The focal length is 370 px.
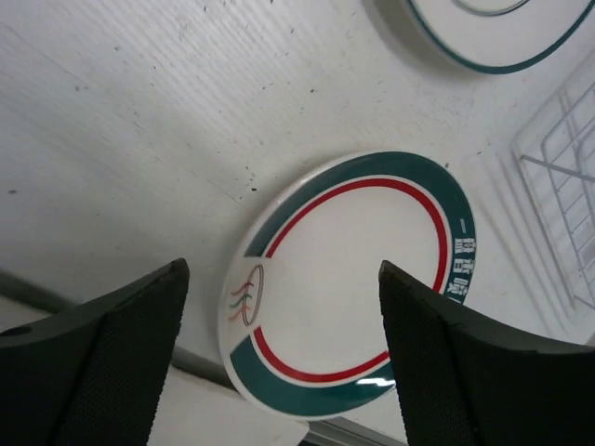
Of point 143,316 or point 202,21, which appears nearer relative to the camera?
point 143,316

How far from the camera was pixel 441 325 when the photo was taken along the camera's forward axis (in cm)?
8.5

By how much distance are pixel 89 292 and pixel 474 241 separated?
257 millimetres

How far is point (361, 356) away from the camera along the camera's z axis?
0.948 feet

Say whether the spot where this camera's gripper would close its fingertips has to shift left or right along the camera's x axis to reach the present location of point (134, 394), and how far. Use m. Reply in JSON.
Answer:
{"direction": "left", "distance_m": 0.040}

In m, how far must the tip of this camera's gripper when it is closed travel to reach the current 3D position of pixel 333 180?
0.079

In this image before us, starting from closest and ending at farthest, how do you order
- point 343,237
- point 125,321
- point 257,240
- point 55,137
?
point 125,321 < point 55,137 < point 257,240 < point 343,237

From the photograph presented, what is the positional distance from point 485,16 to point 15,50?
256 mm

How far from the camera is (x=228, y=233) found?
21.2 centimetres

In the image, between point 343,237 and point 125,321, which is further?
point 343,237

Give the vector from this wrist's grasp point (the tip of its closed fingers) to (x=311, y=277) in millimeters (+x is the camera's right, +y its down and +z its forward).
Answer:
(16, 16, 98)

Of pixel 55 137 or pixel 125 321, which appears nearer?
pixel 125 321

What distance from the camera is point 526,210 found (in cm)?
32.2

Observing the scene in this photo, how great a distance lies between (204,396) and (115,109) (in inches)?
7.15

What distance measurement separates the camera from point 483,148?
0.900 feet

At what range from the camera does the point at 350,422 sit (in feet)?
1.047

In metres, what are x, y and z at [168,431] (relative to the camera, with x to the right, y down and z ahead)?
(-0.084, 0.133, 0.235)

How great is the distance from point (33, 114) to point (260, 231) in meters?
0.115

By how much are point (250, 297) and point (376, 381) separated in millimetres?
140

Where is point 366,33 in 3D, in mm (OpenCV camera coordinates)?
(39, -111, 205)

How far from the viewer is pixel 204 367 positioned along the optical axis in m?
0.237

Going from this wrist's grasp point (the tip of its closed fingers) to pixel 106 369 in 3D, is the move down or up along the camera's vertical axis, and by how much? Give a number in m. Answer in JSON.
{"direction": "down", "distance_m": 0.018}

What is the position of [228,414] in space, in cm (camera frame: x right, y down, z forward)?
(-4.8, 13.0, 25.2)

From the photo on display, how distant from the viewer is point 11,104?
0.151m

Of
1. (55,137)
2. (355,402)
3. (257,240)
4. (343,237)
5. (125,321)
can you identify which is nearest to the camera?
(125,321)

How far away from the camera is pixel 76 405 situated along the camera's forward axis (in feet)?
0.248

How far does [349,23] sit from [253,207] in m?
0.115
